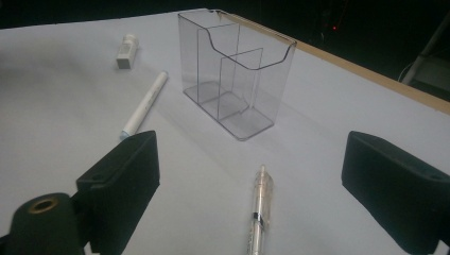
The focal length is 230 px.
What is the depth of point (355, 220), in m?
0.193
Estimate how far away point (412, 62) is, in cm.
140.2
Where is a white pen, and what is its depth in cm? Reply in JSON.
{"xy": [139, 114], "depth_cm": 26.1}
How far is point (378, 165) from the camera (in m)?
0.078
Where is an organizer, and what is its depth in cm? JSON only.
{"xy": [228, 62], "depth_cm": 21.8}
